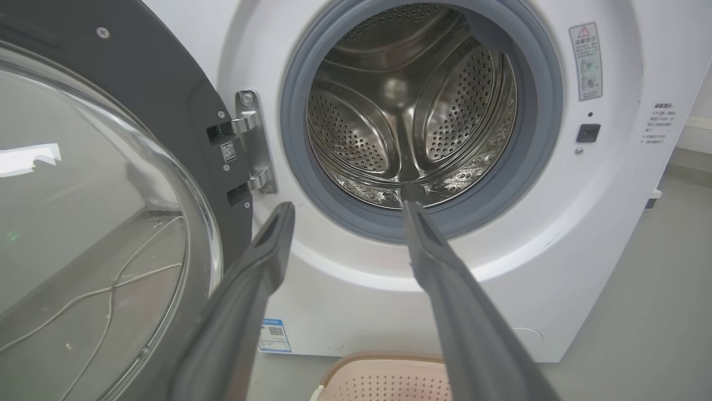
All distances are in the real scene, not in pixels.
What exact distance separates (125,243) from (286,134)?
204mm

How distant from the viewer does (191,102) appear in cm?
26.0

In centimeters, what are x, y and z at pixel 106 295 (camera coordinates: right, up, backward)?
(-22.3, -9.3, -24.0)

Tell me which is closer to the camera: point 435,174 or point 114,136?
point 114,136

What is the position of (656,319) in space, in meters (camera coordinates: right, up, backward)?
(0.701, -0.294, -0.592)

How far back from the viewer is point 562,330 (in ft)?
1.547

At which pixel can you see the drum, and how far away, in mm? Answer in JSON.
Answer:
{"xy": [411, 106], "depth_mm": 695}

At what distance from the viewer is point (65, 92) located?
0.601 ft

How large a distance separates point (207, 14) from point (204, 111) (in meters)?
0.108

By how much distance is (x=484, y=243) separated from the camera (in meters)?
0.415

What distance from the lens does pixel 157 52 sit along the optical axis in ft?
0.739

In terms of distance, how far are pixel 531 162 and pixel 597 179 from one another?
0.285 ft

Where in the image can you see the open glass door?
(94, 223)

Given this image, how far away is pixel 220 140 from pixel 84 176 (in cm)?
12.1

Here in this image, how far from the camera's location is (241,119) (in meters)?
0.322

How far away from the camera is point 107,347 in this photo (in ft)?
0.794

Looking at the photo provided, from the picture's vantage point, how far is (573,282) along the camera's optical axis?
413mm

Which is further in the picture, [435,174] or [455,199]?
[435,174]

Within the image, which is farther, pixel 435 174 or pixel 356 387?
pixel 435 174
